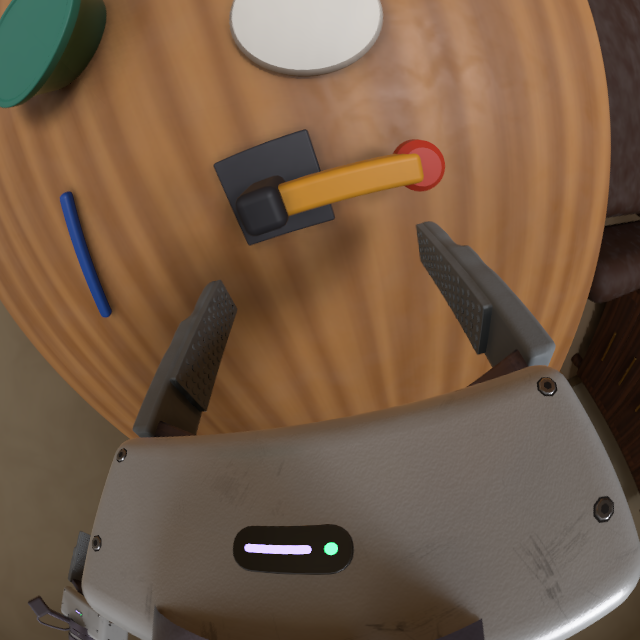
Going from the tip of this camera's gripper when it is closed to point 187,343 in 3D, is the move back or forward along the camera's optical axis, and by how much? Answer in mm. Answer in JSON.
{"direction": "back", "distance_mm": 37}

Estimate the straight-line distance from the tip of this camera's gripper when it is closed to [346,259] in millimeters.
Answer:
89

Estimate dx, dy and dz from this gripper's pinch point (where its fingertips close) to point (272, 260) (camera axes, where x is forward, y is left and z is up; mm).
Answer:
(82, 39, 22)

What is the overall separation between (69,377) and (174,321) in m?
0.288

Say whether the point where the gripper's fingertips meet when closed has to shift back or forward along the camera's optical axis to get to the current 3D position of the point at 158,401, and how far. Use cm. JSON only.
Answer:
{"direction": "back", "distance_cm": 6.0}

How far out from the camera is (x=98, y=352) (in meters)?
0.292

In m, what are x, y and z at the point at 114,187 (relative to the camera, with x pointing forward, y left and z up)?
(0.174, 0.171, 0.110)

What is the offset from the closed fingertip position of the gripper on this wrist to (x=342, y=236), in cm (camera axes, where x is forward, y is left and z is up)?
(7.0, -1.8, 3.9)

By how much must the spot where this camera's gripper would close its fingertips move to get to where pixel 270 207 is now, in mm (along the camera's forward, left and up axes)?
(-10, 25, 30)

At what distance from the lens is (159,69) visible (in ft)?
0.398

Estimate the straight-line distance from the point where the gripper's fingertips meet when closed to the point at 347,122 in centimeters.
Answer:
11.0

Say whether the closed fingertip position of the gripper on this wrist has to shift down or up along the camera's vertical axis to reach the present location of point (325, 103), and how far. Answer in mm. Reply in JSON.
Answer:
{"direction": "up", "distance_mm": 118}

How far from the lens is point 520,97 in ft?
0.431

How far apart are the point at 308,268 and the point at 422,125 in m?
0.145

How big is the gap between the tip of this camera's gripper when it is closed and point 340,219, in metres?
0.081

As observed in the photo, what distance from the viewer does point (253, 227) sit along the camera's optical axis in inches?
5.53

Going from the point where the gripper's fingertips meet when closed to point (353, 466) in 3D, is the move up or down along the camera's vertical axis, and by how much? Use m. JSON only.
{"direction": "down", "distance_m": 0.050}

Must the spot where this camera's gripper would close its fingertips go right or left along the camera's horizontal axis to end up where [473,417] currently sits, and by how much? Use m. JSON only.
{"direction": "right", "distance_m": 0.025}

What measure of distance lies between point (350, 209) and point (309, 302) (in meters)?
0.091

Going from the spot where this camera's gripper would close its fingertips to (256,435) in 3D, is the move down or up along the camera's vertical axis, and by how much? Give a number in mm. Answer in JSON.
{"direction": "down", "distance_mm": 49}
